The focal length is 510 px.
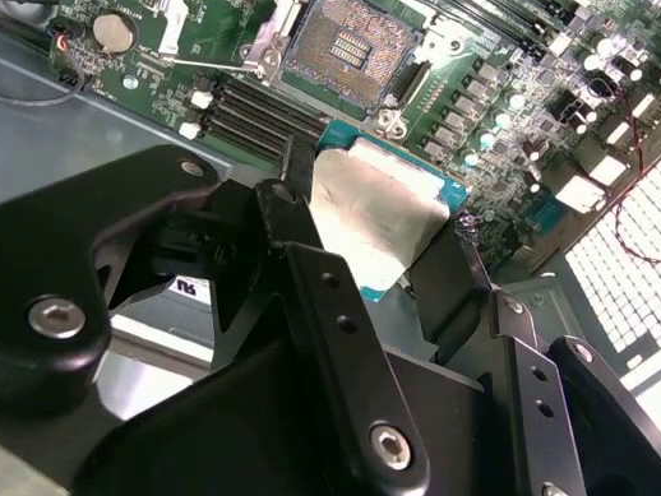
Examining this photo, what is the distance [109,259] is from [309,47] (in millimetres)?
209

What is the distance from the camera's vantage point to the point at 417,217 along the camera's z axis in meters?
0.15

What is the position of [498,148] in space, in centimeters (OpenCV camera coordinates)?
(9.9, -5.9, 29.5)

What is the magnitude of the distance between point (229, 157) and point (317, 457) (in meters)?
0.26

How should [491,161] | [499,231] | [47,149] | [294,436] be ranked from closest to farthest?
1. [294,436]
2. [47,149]
3. [491,161]
4. [499,231]

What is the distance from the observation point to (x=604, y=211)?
0.28m

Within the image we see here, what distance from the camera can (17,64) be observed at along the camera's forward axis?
0.886 feet

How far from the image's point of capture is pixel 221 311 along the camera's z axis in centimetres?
11.0

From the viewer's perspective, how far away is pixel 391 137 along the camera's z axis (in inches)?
11.45

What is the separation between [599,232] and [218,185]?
243 millimetres

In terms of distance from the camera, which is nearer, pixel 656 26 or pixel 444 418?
pixel 444 418

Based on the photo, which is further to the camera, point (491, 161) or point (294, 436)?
point (491, 161)

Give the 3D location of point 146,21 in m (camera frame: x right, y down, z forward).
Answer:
(-0.096, -0.119, 0.259)

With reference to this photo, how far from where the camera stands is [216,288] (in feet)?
0.36

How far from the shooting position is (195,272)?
107mm

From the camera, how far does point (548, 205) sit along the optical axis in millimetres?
311

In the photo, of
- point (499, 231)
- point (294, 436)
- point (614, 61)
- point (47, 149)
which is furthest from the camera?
point (499, 231)

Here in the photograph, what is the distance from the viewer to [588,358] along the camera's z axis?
11.0 centimetres

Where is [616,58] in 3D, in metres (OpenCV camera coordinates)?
(0.152, -0.101, 0.259)

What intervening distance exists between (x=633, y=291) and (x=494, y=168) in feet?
0.34

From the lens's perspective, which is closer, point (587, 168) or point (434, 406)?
point (434, 406)

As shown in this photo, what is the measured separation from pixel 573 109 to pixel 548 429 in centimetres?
23.5

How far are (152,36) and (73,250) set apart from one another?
9.04 inches
